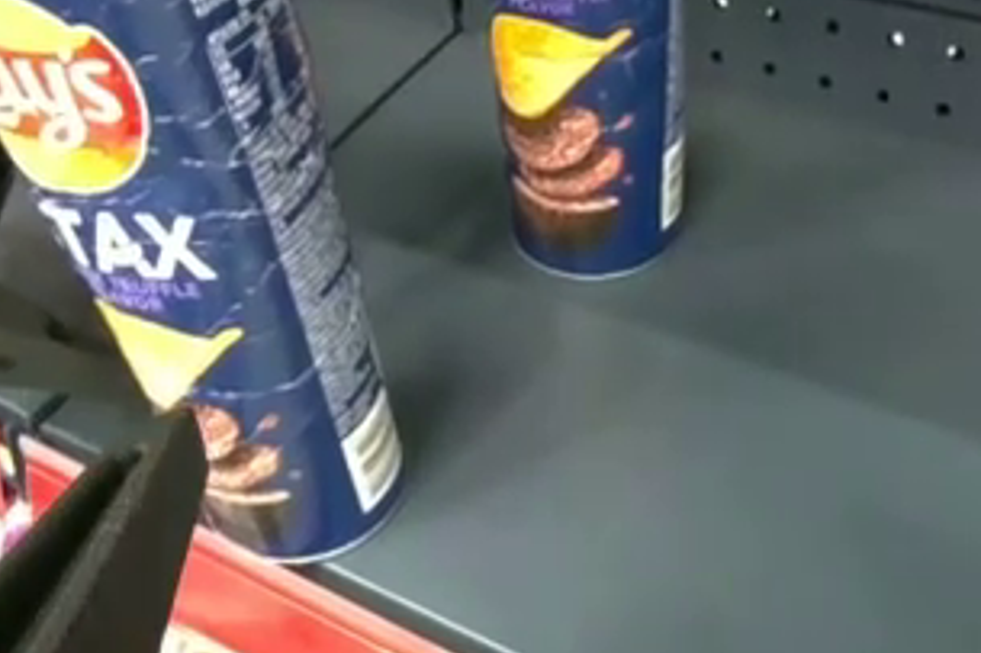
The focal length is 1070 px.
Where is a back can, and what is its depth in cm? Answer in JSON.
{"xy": [110, 1], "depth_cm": 18.0}
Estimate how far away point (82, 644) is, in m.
0.09
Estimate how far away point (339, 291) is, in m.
0.25
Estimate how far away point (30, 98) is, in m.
0.20
